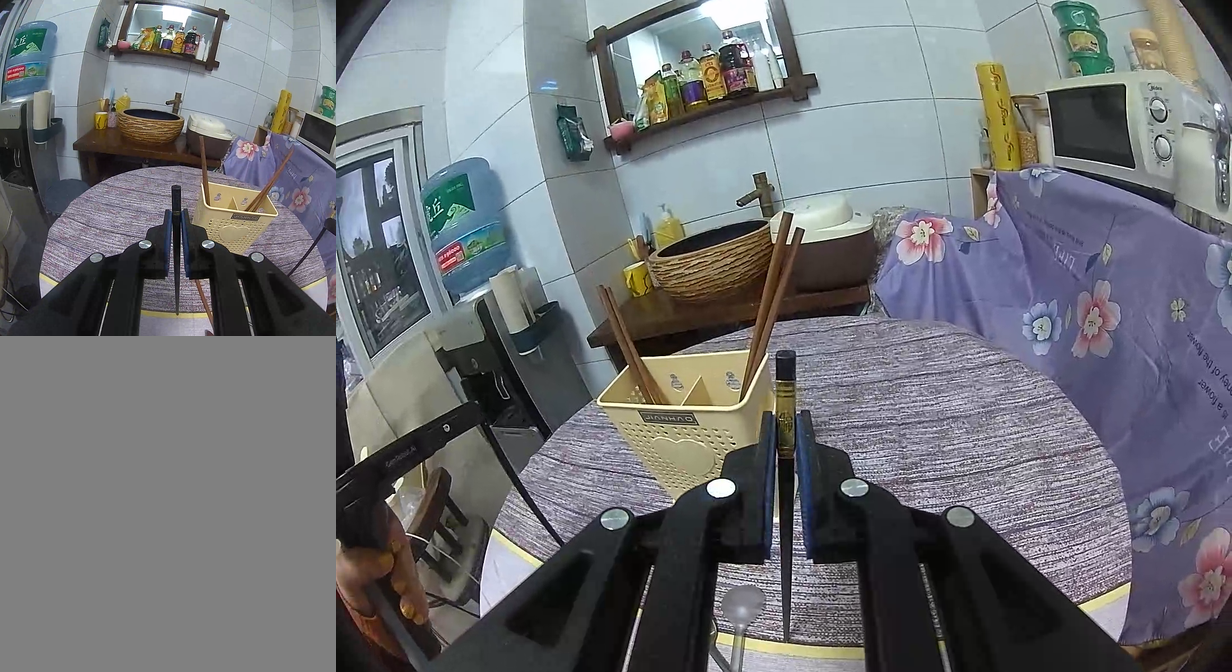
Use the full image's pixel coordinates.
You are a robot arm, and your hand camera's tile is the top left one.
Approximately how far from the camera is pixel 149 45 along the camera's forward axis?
0.800 metres

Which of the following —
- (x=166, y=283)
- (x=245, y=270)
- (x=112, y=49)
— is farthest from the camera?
(x=112, y=49)

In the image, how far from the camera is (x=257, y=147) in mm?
788

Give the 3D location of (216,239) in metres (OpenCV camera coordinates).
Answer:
(0.087, 0.130, 0.257)

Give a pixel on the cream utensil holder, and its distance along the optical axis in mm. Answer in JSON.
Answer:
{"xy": [233, 222], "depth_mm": 230}

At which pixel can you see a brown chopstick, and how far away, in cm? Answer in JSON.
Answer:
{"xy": [203, 297], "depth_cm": 21.0}

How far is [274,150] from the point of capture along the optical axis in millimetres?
949

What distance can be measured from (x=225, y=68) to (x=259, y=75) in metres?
0.310

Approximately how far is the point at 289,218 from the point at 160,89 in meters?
1.082

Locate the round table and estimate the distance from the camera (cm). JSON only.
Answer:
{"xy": [114, 212], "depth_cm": 37.6}

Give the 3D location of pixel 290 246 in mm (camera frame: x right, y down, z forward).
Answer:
(357, 228, 318)

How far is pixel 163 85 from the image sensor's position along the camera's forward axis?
1024 millimetres

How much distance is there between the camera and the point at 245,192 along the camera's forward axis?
28.1 centimetres

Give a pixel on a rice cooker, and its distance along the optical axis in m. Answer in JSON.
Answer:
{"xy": [210, 134], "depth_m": 0.707}

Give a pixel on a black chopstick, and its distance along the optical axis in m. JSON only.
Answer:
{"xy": [175, 199], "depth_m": 0.116}

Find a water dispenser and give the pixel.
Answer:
[18, 145]

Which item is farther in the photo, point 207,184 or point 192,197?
point 192,197

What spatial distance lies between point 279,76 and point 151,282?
159.8cm

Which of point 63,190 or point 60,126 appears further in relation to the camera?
point 63,190

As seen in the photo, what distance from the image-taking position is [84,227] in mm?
312

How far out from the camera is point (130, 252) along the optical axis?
0.067 m

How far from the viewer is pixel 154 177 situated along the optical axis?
0.546 m

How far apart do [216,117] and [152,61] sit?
0.648m
